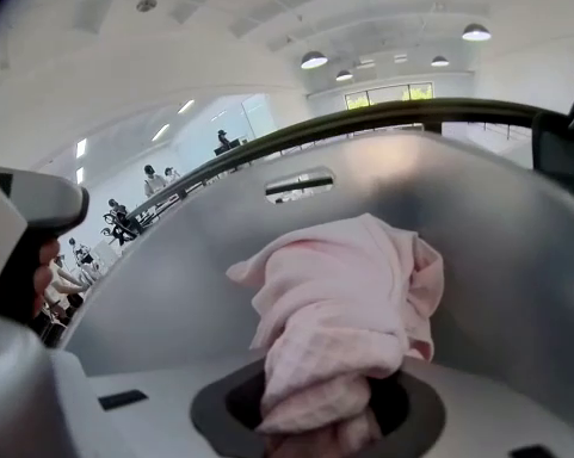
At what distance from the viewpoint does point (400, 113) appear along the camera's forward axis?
43.1 cm

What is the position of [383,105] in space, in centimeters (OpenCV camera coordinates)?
(27.4, -39.2, 45.1)

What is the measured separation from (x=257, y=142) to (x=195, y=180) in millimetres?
522

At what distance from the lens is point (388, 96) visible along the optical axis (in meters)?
4.36

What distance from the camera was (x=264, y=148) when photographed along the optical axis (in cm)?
72.3

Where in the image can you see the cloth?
(345, 292)

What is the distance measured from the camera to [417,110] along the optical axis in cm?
39.8

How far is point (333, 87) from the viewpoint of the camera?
5.01 meters

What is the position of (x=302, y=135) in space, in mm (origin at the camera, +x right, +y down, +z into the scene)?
(46, -338, 621)

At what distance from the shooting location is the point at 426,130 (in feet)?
1.36

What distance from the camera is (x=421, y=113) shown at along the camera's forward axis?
395mm

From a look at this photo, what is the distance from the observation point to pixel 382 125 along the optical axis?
1.592 feet
